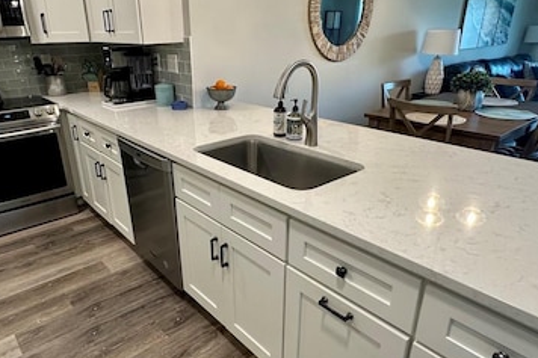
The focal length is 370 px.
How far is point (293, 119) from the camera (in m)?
1.834
